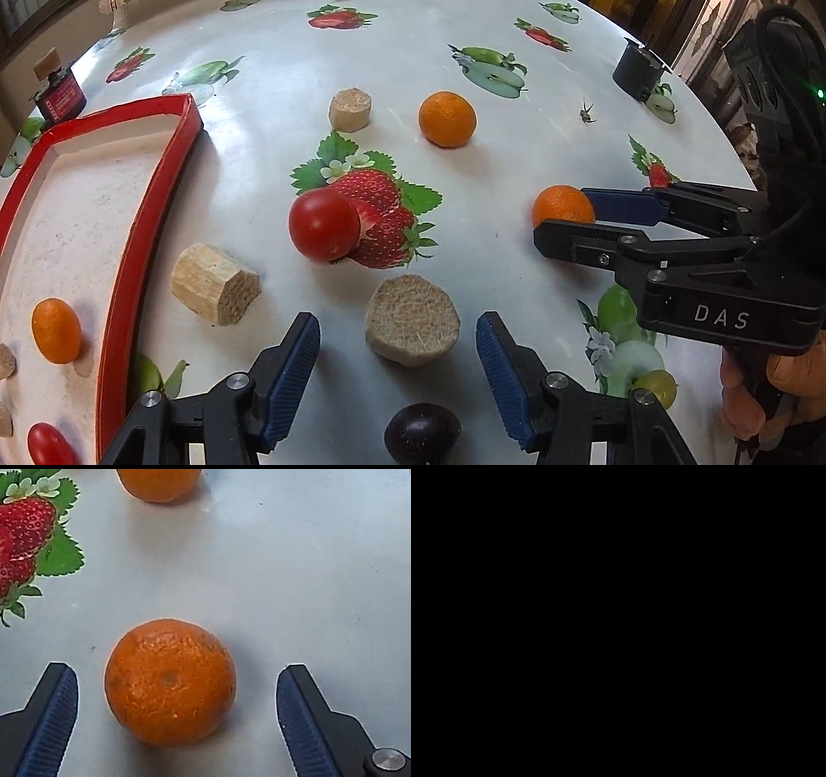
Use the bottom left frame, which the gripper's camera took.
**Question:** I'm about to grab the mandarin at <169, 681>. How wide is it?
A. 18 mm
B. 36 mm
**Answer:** B

